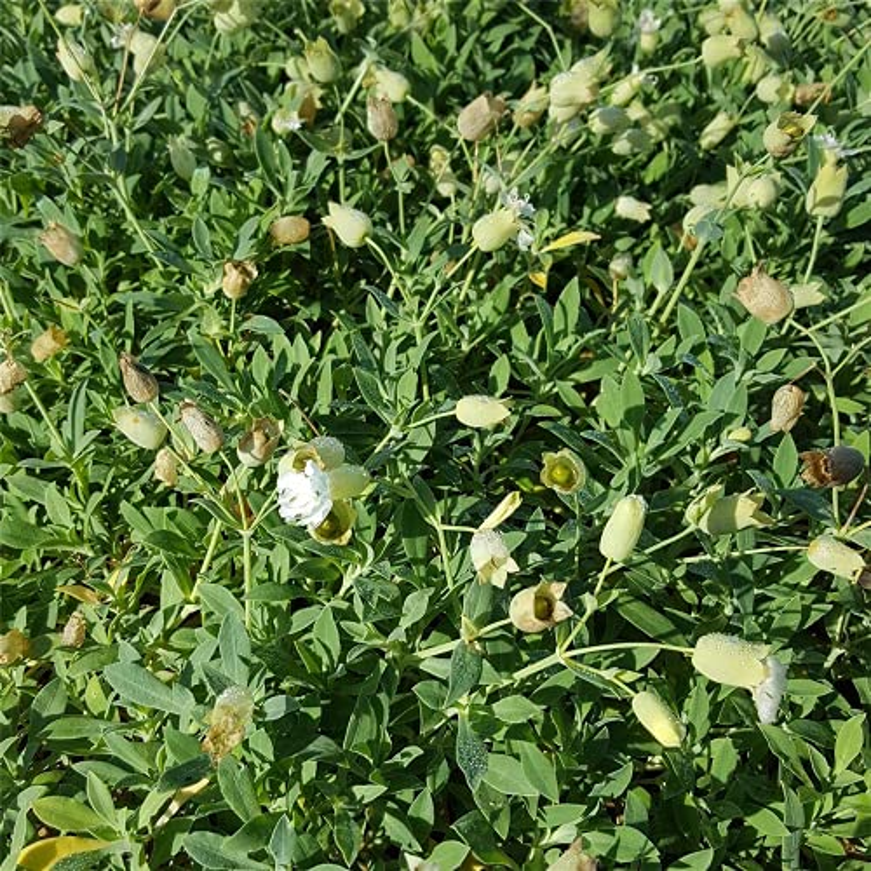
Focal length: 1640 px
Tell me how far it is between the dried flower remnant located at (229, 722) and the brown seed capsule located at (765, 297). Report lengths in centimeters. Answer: ~18.8 centimeters
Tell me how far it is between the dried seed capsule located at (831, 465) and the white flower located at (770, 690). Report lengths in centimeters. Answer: ~7.2 centimeters
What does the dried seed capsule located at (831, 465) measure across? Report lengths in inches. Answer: ~0.4 inches
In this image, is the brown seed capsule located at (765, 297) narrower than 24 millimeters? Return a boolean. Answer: true
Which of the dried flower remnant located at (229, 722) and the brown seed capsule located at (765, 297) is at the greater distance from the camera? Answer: the brown seed capsule
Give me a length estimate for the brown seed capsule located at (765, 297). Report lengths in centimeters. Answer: ~1.6 centimeters
